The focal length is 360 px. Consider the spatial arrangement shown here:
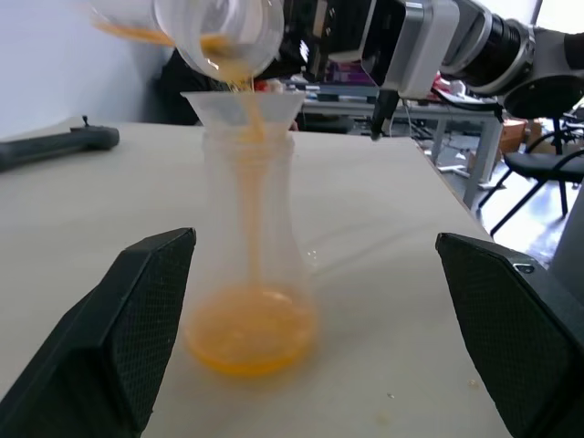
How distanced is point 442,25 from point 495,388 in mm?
153

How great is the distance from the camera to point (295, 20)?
20.4 centimetres

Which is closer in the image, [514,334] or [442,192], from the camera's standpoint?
[514,334]

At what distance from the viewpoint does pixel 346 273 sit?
29.7cm

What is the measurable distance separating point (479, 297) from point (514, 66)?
0.951 ft

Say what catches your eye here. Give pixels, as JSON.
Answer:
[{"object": "orange liquid", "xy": [248, 333]}, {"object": "funnel", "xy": [242, 106]}]

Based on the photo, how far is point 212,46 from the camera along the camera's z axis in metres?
0.158

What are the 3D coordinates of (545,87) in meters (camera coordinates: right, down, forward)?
(0.214, -0.113, 0.301)

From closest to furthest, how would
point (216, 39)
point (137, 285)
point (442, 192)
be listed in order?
point (137, 285) → point (216, 39) → point (442, 192)

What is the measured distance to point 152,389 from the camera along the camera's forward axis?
2.82 inches

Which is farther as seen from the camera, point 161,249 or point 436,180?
point 436,180

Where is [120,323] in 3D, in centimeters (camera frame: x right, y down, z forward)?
(-2.9, 1.7, 6.0)

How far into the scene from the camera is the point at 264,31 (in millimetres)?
167

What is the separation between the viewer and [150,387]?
7.0cm

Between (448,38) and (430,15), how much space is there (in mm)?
15

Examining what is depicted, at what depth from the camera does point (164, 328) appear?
77 mm

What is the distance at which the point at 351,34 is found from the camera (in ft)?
0.646
